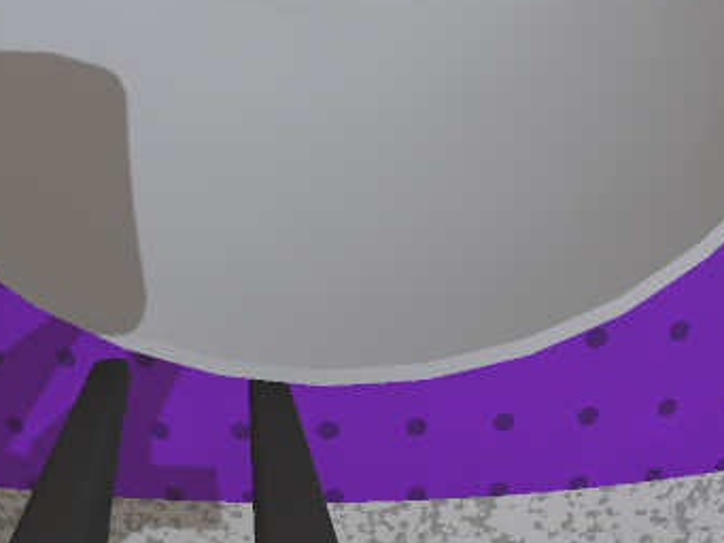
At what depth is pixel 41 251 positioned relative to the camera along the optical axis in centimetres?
11.1

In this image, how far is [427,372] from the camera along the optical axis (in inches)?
4.33

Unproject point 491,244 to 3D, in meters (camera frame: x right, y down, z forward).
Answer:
(0.023, -0.005, 0.123)

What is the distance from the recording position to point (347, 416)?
0.592ft

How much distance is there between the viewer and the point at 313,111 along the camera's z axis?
0.462 ft

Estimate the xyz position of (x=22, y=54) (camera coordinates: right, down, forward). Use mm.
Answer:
(-67, -43, 123)

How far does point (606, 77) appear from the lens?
125 mm

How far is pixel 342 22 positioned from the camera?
0.14 m

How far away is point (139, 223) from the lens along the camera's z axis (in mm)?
124

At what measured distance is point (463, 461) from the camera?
18.5cm
